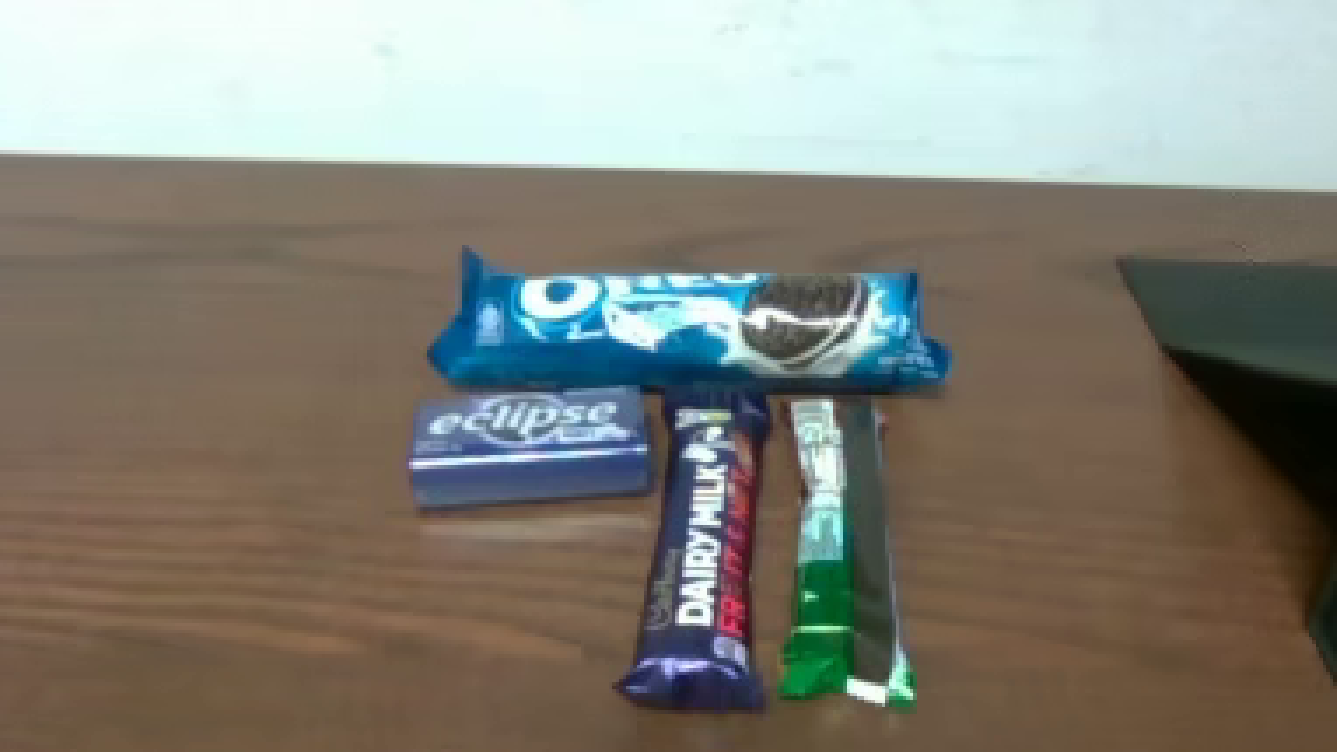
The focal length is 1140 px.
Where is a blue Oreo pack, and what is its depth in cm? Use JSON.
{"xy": [813, 330], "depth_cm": 40.9}
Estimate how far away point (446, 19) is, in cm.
59.1
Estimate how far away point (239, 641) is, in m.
0.333
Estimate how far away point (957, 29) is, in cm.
59.3
